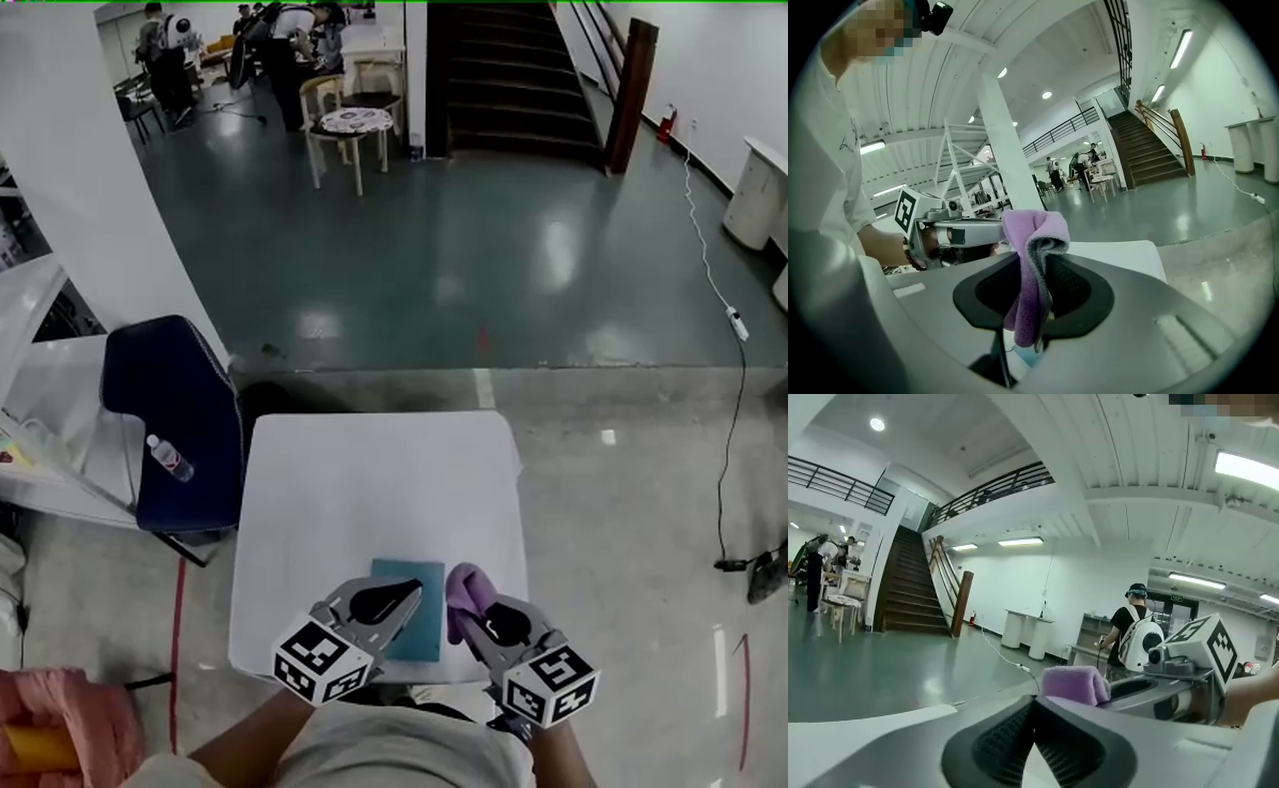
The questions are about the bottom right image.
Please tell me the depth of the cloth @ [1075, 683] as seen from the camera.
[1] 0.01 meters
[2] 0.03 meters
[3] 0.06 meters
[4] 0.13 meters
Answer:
4
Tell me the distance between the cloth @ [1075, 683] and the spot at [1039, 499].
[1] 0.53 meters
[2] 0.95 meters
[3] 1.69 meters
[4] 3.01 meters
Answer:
4
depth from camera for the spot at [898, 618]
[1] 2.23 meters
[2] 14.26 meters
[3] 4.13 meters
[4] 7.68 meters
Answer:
1
